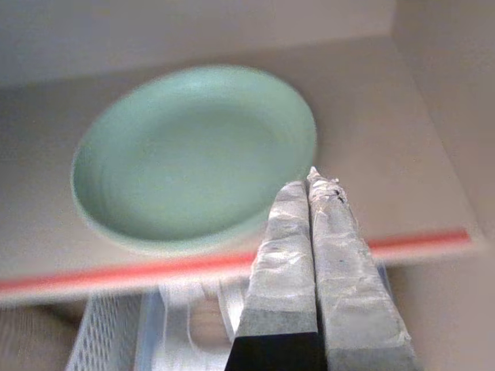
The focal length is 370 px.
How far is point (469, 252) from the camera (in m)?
0.26
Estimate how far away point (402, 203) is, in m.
0.28
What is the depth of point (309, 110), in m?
0.32
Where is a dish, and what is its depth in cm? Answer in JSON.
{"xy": [195, 155], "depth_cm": 33.8}
